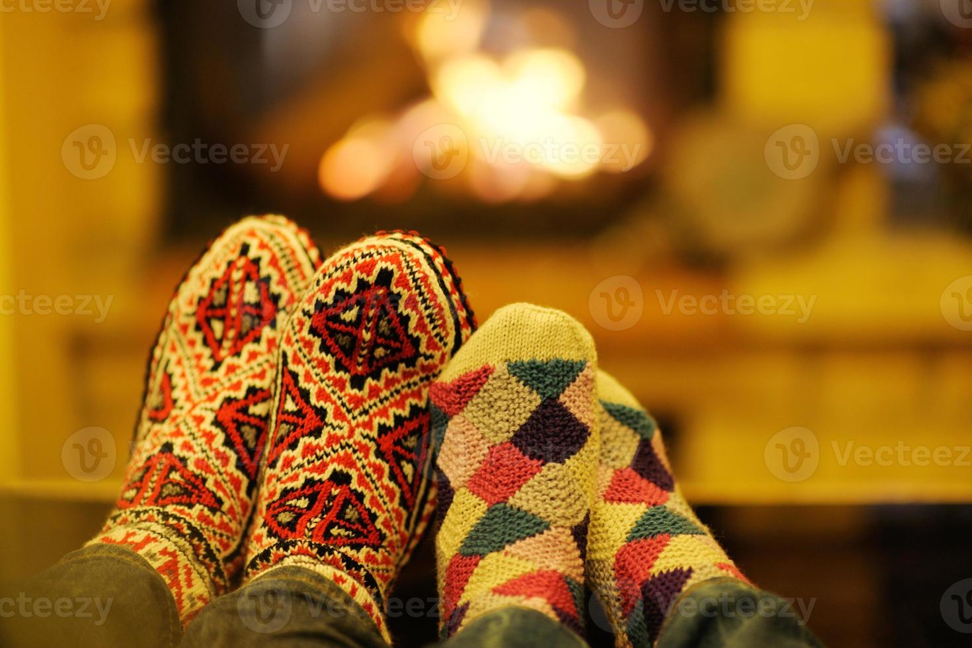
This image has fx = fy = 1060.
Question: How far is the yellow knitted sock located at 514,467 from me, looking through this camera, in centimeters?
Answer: 66.8 centimeters

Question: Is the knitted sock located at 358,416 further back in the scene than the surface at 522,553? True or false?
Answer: True

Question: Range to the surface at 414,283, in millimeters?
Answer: 701 millimeters

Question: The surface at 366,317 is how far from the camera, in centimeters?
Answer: 71.1 centimeters

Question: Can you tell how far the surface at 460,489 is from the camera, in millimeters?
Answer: 676 millimeters

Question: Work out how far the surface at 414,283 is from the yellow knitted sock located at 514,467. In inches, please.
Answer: 5.4 inches

